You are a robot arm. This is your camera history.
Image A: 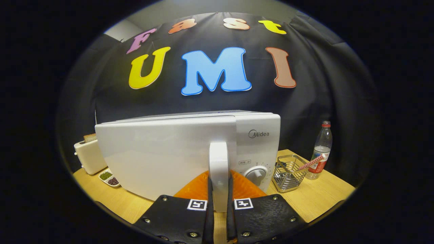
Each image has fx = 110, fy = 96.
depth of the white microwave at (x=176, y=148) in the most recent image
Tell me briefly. Maybe 12.7 cm.
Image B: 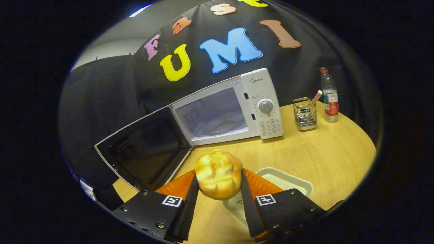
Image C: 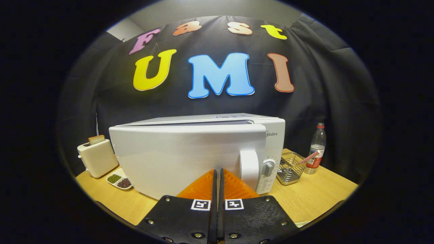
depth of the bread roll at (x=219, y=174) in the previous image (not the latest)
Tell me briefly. Roughly 11.0 cm from the viewpoint.
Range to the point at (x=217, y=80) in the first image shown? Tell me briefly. About 46.6 cm.
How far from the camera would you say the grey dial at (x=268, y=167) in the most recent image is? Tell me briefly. Around 18.9 cm.
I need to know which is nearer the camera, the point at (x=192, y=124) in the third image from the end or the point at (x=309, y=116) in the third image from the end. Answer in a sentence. The point at (x=192, y=124) in the third image from the end is closer.
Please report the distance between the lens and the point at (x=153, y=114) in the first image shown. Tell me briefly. 49.3 cm from the camera.
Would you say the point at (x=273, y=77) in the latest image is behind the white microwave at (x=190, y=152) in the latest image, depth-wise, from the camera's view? Yep
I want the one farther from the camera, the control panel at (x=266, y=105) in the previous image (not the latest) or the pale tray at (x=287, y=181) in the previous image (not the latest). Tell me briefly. My answer is the control panel.
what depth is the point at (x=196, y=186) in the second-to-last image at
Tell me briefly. It's 10.5 cm away.
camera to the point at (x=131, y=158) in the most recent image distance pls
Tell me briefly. It's about 14.8 cm away.
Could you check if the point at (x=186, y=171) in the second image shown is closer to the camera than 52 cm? Yep
